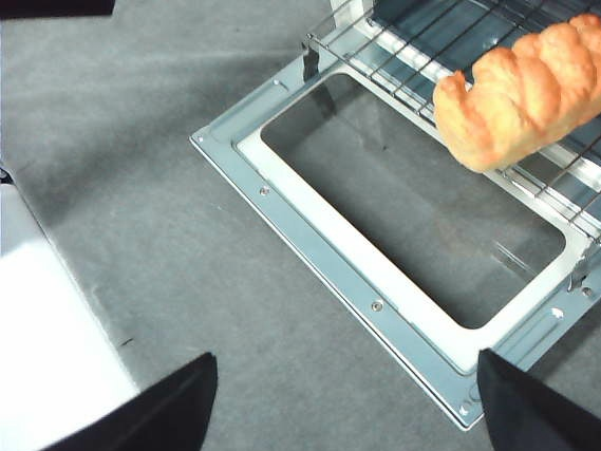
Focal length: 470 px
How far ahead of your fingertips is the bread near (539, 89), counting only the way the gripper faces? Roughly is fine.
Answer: Roughly 15 centimetres.
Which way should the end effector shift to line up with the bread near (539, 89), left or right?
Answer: Right.
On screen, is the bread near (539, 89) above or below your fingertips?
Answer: Above.
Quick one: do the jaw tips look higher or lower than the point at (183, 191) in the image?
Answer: Lower.
